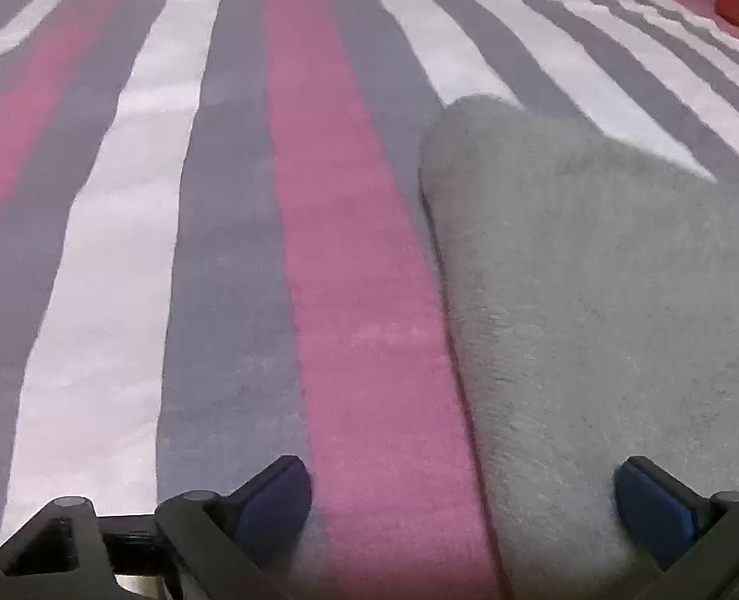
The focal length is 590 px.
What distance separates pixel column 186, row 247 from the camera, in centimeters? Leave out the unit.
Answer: 22.0
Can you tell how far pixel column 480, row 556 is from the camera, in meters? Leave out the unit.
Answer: 0.136
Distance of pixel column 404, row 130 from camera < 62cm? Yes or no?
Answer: Yes
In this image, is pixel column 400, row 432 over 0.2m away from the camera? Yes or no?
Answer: No
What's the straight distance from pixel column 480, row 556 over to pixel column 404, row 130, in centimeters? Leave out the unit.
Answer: 22.2
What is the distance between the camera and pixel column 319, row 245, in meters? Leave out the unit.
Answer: 0.223
